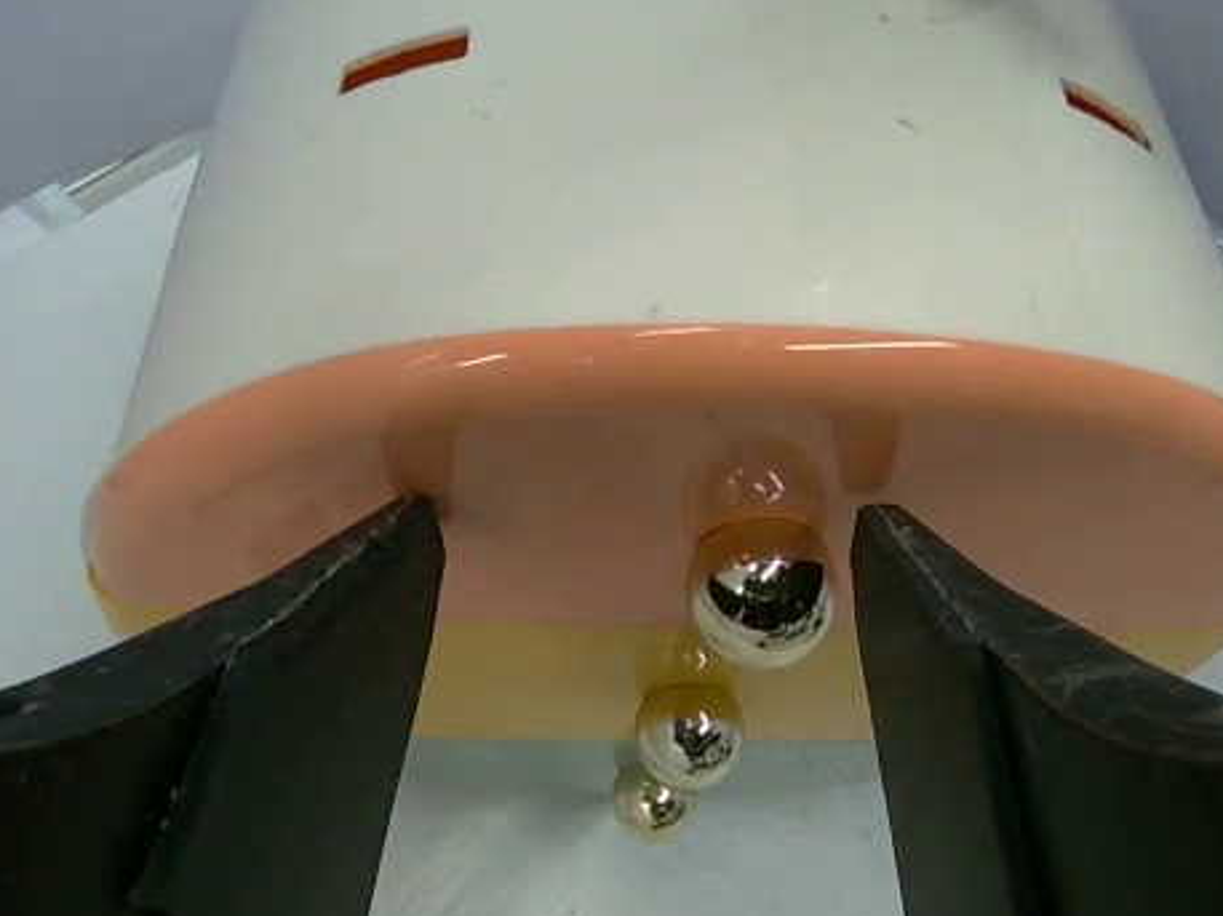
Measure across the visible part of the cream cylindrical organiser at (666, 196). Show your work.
Physical size ≈ 17.0 cm
Opposite edges: (177, 242), (1216, 253)
Size in the image = √((1216 - 177)² + (253 - 242)²) = 1039 px
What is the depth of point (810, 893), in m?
0.33
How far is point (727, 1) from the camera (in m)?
0.16
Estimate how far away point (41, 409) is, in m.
0.39
